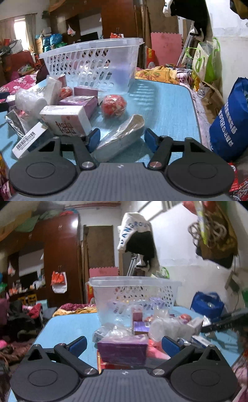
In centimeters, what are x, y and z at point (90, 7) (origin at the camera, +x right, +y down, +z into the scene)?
(-76.6, -226.1, 195.4)

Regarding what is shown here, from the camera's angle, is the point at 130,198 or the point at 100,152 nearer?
the point at 130,198

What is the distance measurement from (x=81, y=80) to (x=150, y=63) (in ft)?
7.787

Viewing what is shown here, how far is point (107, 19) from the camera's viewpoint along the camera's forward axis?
6.579 ft

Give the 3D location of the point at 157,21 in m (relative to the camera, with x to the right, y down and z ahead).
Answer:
(0.798, -1.897, 2.085)

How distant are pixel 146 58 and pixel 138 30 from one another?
64.3cm

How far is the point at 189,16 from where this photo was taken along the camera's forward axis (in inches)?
28.64

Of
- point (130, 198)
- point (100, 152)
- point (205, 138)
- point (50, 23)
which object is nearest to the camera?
point (130, 198)

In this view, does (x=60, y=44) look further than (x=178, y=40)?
Yes

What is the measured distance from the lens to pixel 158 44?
2.307 meters

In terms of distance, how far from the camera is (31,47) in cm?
239.7

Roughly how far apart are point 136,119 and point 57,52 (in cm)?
23.7

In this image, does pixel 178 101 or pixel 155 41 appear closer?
pixel 178 101

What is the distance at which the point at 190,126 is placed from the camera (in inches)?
6.79

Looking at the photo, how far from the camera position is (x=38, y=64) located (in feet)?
8.867

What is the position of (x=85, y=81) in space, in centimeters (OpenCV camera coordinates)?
(-9.0, -5.2, 26.6)

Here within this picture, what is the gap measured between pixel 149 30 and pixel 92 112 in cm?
268.8

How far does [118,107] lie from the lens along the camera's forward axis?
7.61 inches

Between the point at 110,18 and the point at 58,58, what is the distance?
96.31 inches

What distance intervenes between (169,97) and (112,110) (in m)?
0.145

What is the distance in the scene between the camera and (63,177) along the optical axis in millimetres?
42

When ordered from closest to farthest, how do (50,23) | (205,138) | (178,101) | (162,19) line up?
(178,101), (205,138), (162,19), (50,23)

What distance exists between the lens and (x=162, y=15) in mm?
1959
